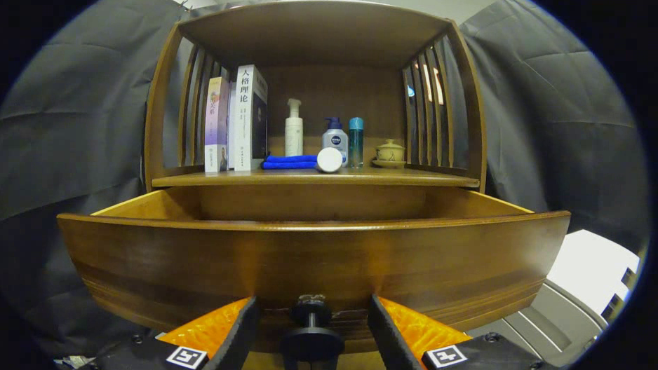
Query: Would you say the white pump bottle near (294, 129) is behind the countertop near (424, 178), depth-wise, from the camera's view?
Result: yep
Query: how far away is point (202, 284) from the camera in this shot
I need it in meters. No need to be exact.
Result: 0.12 m
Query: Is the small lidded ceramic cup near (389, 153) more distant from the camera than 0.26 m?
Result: yep
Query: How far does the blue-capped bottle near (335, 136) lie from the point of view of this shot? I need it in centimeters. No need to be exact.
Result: 52 cm
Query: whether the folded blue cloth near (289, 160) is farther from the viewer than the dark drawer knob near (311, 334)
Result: yep
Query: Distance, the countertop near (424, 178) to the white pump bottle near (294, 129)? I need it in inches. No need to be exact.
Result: 13 in
